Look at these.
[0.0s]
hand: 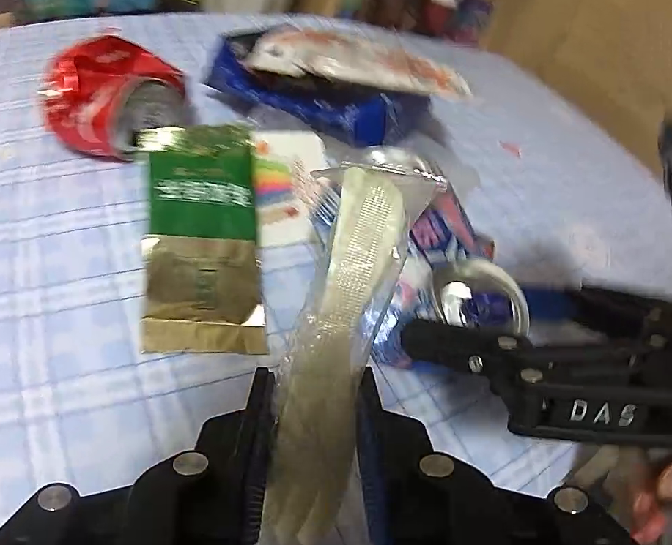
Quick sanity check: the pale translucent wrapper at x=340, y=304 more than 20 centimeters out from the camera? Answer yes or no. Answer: No.
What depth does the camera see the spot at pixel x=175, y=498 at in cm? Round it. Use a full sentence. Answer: The spot at pixel x=175, y=498 lies at roughly 7 centimeters from the camera.
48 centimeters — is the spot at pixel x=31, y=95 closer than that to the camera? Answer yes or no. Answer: Yes.
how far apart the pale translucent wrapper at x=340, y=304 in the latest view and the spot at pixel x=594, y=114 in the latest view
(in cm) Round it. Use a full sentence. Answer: The distance from the pale translucent wrapper at x=340, y=304 in the latest view to the spot at pixel x=594, y=114 in the latest view is 88 centimeters.
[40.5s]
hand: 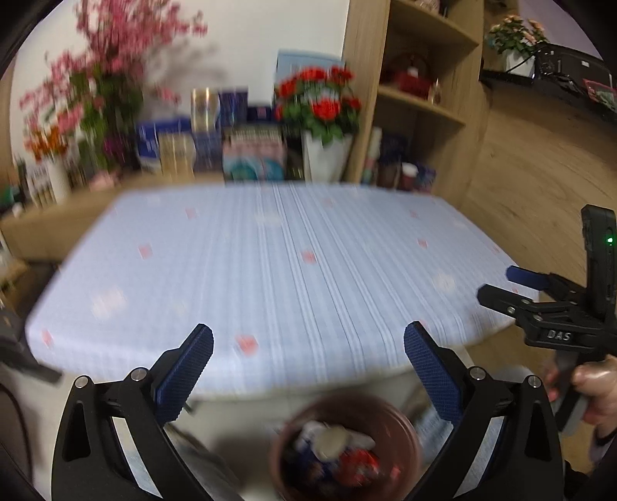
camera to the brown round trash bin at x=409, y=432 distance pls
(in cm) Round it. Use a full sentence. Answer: The camera's distance to the brown round trash bin at x=409, y=432 comes out to 31 centimeters.
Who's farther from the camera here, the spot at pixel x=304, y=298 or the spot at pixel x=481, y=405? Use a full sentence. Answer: Of the spot at pixel x=304, y=298 and the spot at pixel x=481, y=405, the one sitting further away is the spot at pixel x=304, y=298.
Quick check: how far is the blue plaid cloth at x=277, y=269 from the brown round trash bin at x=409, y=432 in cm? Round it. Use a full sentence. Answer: The distance separating the blue plaid cloth at x=277, y=269 and the brown round trash bin at x=409, y=432 is roughly 39 centimeters.
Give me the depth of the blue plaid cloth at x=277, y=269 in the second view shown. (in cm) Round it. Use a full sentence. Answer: The estimated depth of the blue plaid cloth at x=277, y=269 in the second view shown from the camera is 40 centimeters.
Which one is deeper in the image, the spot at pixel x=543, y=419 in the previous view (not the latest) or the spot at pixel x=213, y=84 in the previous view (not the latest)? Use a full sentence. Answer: Between the spot at pixel x=543, y=419 in the previous view (not the latest) and the spot at pixel x=213, y=84 in the previous view (not the latest), the one that lies farther from the camera is the spot at pixel x=213, y=84 in the previous view (not the latest).
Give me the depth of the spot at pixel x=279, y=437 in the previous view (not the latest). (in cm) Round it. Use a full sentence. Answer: The distance between the lens and the spot at pixel x=279, y=437 in the previous view (not the latest) is 11 centimeters.
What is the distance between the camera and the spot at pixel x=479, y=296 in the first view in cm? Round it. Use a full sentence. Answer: The estimated depth of the spot at pixel x=479, y=296 in the first view from the camera is 20 centimeters.
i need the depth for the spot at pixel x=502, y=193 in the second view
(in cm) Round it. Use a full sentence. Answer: Along the camera's viewing axis, the spot at pixel x=502, y=193 in the second view is 65 centimeters out.
